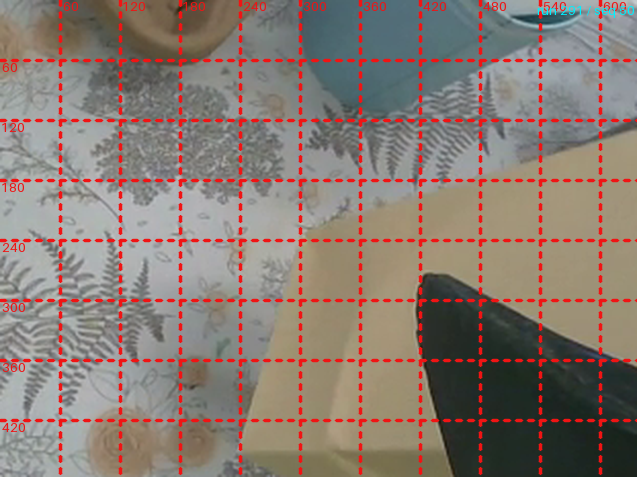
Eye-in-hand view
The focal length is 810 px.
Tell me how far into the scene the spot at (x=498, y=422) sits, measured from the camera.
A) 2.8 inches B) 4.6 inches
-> B)
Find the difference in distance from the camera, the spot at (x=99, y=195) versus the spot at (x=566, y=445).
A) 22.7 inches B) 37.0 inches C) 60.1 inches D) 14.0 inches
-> D)
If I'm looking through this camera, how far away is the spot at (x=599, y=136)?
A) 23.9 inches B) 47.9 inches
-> A)
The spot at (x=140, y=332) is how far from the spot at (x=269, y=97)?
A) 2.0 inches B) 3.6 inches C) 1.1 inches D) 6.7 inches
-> D)
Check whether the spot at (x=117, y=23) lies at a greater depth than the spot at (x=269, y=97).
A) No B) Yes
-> A)
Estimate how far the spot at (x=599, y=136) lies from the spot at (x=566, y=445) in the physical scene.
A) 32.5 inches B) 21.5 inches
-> B)
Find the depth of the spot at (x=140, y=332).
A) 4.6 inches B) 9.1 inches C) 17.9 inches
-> C)
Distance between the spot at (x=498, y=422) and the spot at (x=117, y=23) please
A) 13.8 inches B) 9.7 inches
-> A)
